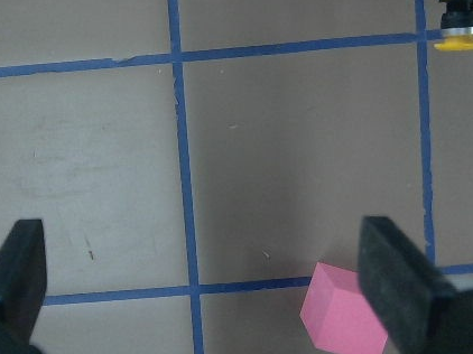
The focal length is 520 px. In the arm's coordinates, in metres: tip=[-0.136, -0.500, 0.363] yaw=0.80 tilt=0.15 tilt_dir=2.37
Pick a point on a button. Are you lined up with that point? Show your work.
Button: pixel (464, 25)
Spot straight below the gripper: (183, 120)
Offset right in the image ≈ 0.193 m
Offset up in the image ≈ 0.078 m
Image right, in the arm's axes = (cos(yaw), sin(yaw)) = (cos(0.80), sin(0.80)) = (0.697, 0.717)
Image up, in the arm's axes = (-sin(yaw), cos(yaw)) = (-0.717, 0.697)
Move = offset right × image right + offset up × image up = 0.193 × (0.697, 0.717) + 0.078 × (-0.717, 0.697) = (0.079, 0.193) m
Goal = tip + move = (-0.136, -0.500) + (0.079, 0.193) = (-0.057, -0.307) m
Distance to move = √(0.079² + 0.193²) = 0.209 m
Lined up (within 0.02 m)? 0.209 ≥ 0.02, so no
